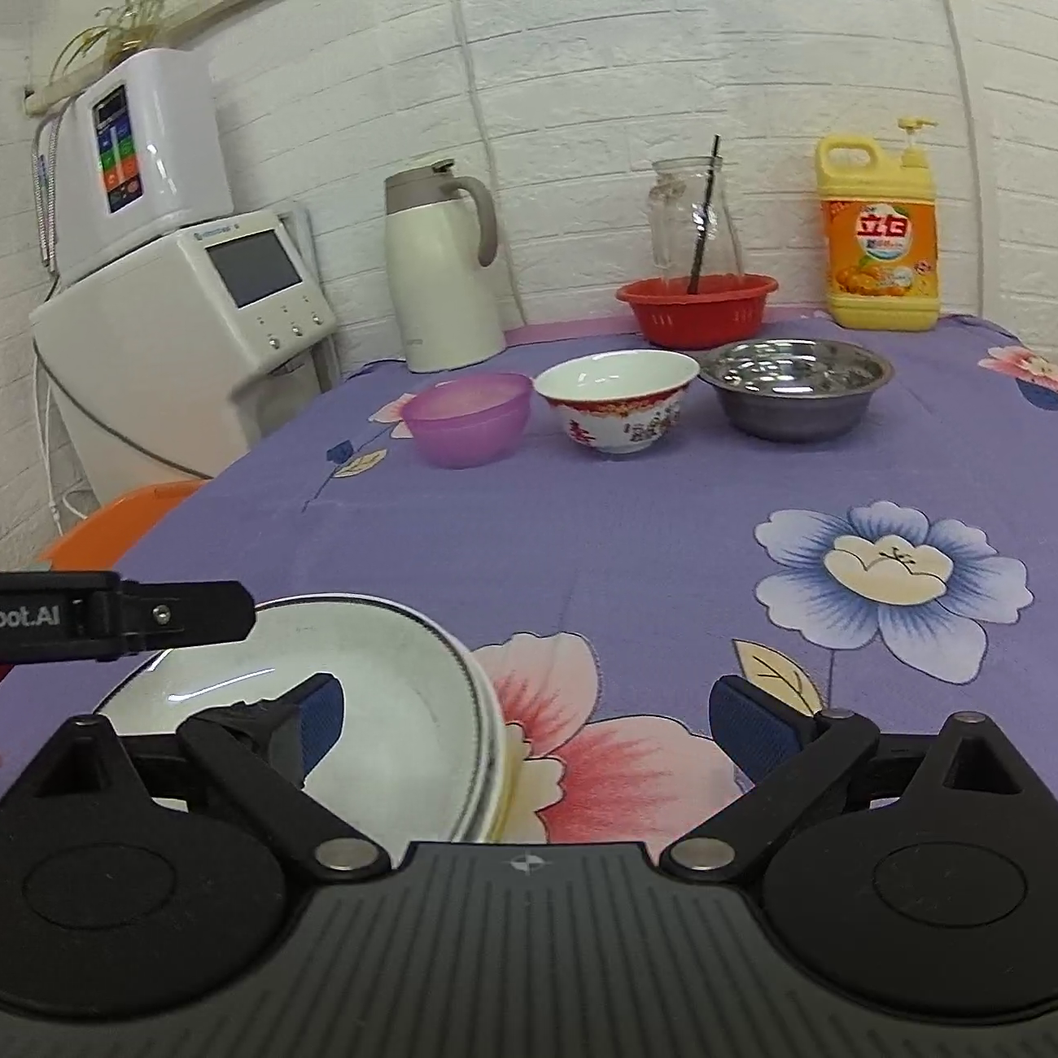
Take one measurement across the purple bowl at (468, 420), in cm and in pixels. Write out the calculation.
Physical size ~ 8.5 cm
Edge pixels: (413, 435), (530, 406)
Apparent size = sqrt((530 - 413)**2 + (435 - 406)**2) = 121 px
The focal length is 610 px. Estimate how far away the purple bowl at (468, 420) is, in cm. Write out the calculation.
Distance from the camera = focal length * physical size / apparent size = 610 * 8.5 / 121 = 42.9 cm
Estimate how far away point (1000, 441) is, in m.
0.329
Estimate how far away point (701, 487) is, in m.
0.349
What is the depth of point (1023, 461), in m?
0.302
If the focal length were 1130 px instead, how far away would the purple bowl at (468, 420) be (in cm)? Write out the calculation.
Distance from the camera = focal length * physical size / apparent size = 1130 * 8.5 / 121 = 79.4 cm
